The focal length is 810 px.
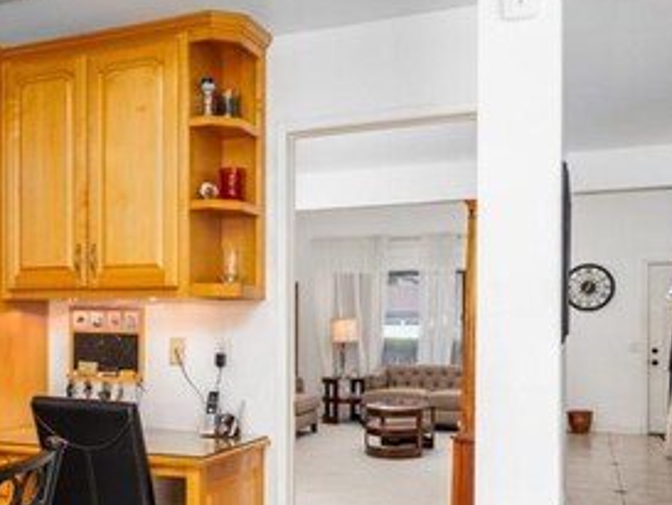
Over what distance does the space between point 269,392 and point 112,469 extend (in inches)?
34.4

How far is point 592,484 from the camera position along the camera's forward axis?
7.06 metres

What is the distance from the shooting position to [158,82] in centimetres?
325

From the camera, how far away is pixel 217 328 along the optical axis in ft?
11.5

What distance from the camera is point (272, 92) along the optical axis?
11.5ft

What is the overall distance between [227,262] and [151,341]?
1.77 ft

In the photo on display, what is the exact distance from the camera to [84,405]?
270 centimetres

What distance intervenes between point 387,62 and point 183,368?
153 cm

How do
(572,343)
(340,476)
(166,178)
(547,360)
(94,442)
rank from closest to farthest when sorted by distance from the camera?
(547,360)
(94,442)
(166,178)
(340,476)
(572,343)

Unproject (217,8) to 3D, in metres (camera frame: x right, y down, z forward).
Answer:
(-0.47, -0.92, 3.18)

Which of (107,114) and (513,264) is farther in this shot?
(107,114)

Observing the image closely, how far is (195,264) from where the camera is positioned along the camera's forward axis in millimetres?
3224

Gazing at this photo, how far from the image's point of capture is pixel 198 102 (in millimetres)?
3299

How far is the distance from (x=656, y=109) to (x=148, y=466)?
3.51 meters

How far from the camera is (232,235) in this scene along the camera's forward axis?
3470 millimetres

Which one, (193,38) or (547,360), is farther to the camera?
(193,38)

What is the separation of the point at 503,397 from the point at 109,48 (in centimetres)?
223

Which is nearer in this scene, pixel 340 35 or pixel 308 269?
pixel 340 35

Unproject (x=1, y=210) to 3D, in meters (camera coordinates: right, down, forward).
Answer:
(-1.47, -0.19, 3.40)

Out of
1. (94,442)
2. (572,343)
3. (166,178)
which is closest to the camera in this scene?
(94,442)

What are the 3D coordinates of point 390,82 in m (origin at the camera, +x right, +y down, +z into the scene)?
(0.19, -0.66, 3.41)

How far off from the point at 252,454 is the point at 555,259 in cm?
176

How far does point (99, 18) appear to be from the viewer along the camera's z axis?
318cm
